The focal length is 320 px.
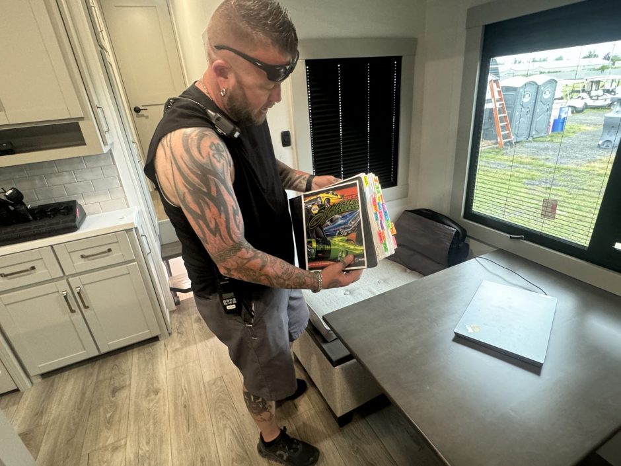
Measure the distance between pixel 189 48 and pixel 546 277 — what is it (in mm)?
3124

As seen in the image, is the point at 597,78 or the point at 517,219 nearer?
the point at 597,78

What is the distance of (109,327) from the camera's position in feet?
6.82

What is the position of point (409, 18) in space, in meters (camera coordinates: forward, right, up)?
(1.99, 0.62, 1.35)

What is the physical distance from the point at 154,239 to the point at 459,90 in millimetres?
2496

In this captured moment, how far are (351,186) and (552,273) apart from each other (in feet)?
3.63

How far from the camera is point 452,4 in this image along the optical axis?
1.84 metres

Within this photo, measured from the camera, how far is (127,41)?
3609 mm

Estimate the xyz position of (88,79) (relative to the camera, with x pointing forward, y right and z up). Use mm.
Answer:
(1876, -1318, 911)

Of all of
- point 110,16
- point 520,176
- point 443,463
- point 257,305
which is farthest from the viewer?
point 110,16

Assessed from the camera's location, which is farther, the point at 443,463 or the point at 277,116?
the point at 277,116

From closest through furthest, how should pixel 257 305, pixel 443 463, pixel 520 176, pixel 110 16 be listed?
pixel 443 463 → pixel 257 305 → pixel 520 176 → pixel 110 16

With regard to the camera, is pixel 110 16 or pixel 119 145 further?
pixel 110 16

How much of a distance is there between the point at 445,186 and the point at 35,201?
109 inches

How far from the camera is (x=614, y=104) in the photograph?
1292 millimetres

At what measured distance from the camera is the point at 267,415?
1385 mm

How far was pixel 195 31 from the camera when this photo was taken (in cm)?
230

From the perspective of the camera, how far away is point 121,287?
2.03 metres

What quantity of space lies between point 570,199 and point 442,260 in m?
0.69

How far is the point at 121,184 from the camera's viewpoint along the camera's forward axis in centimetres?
227

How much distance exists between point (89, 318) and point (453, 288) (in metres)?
2.15

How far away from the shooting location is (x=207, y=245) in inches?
36.4

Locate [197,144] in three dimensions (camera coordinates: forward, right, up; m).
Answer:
(0.84, -0.30, 0.24)
